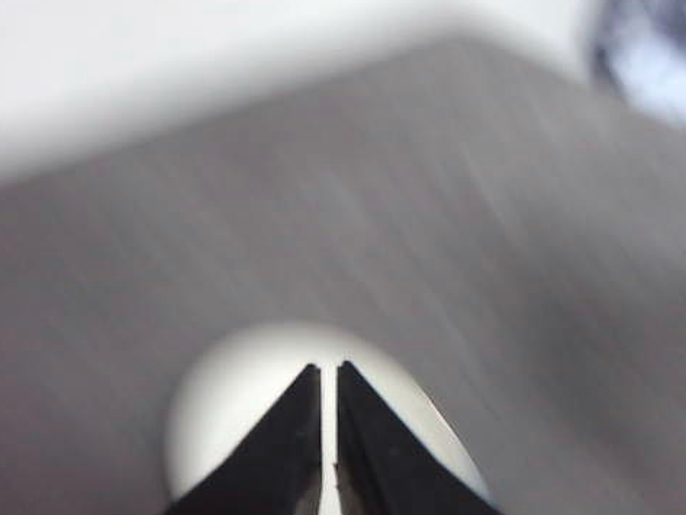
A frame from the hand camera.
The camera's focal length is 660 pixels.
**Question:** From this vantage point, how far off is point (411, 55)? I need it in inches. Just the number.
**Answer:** 43.1

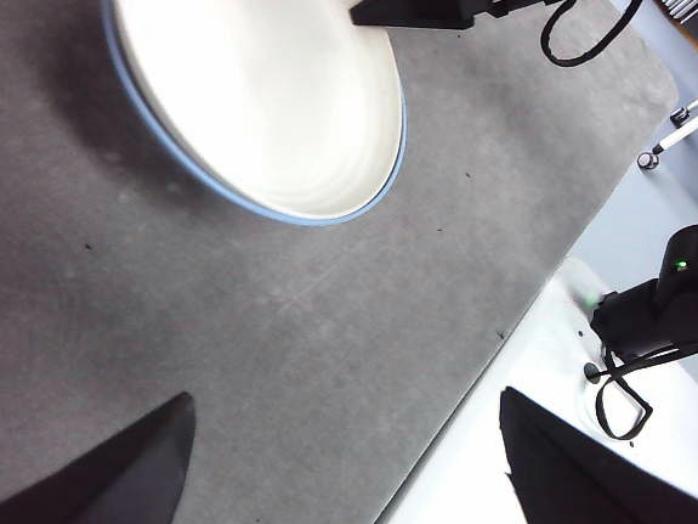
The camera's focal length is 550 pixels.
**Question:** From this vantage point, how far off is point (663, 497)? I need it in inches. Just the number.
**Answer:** 3.0

